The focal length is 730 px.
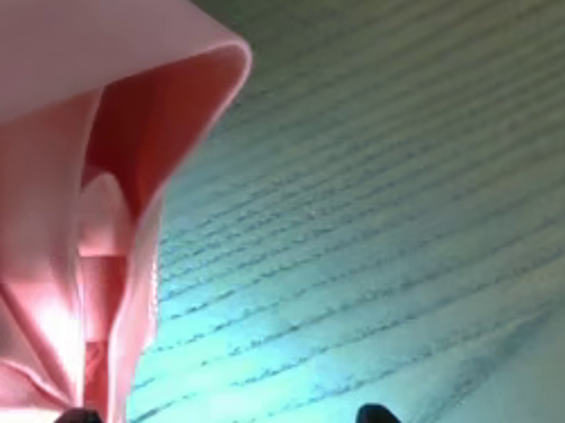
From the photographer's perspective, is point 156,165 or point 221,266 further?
point 221,266

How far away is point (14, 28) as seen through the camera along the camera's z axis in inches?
4.23

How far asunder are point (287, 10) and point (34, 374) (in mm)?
96

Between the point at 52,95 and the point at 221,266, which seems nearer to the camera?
the point at 52,95

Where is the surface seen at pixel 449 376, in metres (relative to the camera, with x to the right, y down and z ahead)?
(0.043, 0.044, 0.200)

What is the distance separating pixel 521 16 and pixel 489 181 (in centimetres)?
4.1

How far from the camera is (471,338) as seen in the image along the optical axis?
199 mm

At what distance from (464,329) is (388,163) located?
0.051 meters

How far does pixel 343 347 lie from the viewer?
191 mm

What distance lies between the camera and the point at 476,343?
7.87 inches

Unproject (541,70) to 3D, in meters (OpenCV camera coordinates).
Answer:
(0.063, -0.035, 0.186)

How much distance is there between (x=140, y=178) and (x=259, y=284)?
0.204 ft

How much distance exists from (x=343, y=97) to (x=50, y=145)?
0.264 ft

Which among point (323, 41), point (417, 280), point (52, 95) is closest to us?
point (52, 95)

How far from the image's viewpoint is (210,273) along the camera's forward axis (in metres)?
0.177

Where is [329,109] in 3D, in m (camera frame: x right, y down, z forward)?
(0.011, -0.024, 0.175)

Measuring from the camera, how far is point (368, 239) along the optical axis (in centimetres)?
18.5

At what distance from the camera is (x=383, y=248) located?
7.36 inches

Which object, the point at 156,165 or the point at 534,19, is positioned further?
the point at 534,19

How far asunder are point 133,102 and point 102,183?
1.6cm

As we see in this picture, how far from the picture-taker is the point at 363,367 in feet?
0.634

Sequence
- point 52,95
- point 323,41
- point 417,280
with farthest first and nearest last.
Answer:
point 417,280 > point 323,41 > point 52,95

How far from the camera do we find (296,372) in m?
0.189
